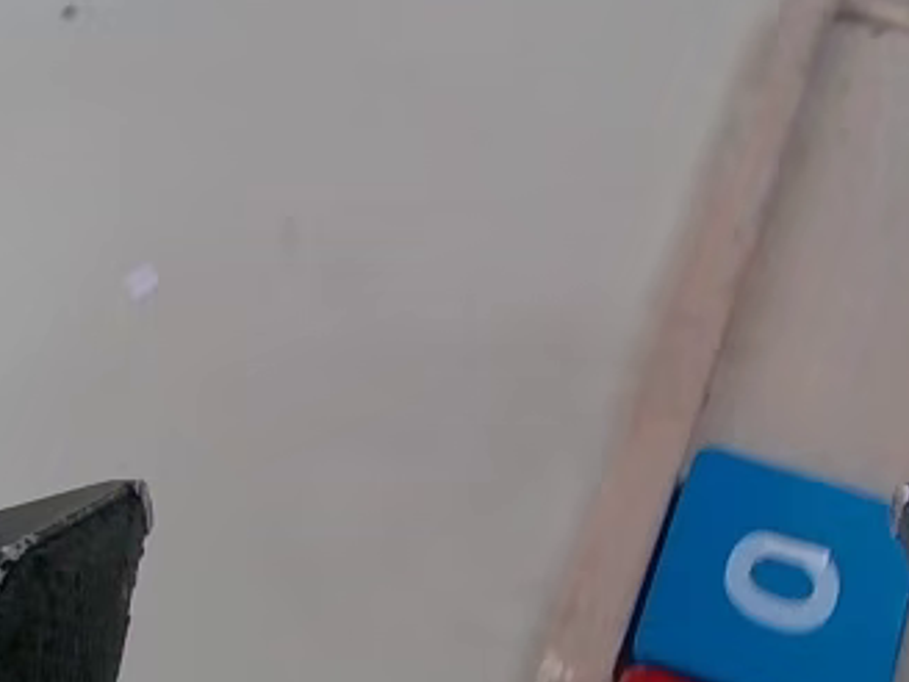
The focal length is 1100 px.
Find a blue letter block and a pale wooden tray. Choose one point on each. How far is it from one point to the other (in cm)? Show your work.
Blue letter block: at (777, 597), depth ≈ 14.1 cm
Pale wooden tray: at (888, 306), depth ≈ 16.2 cm
Gap in the image plane ≈ 4.7 cm
Depth gap = 16.2 − 14.1 = 2.1 cm
Distance = √(gap in the image plane² + depth gap²) = √(4.7² + 2.1²) = 5.1 cm
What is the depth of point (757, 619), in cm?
14.0
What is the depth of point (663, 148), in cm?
18.0
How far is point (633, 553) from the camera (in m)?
0.149
